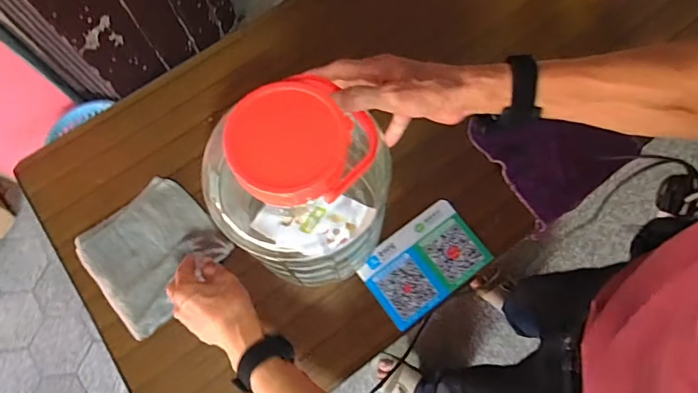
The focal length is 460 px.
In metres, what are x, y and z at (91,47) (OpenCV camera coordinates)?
(-0.611, -0.354, 1.086)

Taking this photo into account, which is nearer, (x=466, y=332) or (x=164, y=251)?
(x=164, y=251)

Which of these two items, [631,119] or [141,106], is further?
[141,106]

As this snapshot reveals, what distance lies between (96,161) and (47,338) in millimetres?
944

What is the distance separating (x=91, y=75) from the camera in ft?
3.94

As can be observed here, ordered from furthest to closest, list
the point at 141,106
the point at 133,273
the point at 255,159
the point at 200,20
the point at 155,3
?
1. the point at 200,20
2. the point at 155,3
3. the point at 141,106
4. the point at 133,273
5. the point at 255,159

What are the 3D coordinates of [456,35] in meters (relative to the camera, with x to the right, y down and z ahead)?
(0.211, -0.315, 0.899)

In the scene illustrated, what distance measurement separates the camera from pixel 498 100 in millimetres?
419

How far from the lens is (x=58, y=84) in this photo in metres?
1.24

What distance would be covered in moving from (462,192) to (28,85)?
1137mm

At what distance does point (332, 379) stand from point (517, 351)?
2.838 ft

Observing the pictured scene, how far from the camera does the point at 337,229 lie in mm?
679

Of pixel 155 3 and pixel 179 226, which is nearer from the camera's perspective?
pixel 179 226

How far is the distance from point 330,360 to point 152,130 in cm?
47.2

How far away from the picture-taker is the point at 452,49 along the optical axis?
0.91 meters

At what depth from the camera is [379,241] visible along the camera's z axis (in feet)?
2.30

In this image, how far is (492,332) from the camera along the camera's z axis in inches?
53.26

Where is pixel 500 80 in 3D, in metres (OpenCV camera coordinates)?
(0.134, -0.103, 0.407)

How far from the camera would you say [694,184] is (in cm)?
53.8

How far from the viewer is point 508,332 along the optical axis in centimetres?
134.9

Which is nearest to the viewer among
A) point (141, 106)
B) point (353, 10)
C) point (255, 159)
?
point (255, 159)

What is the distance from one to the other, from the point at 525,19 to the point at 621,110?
527 millimetres

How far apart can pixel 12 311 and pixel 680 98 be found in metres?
1.73
